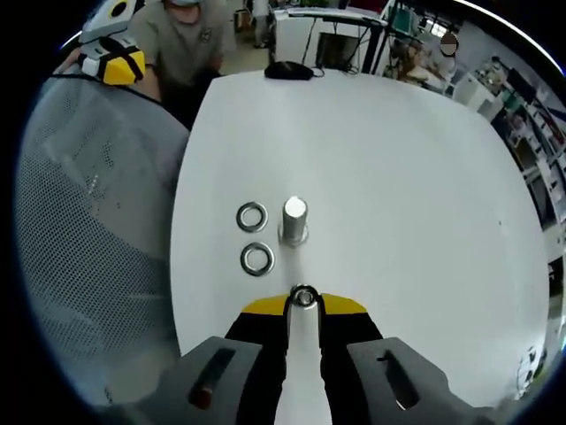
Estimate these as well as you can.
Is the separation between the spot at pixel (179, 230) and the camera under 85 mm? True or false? false
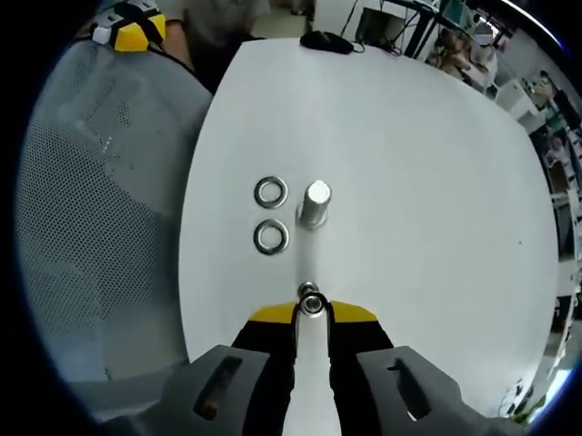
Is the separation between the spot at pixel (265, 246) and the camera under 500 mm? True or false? true
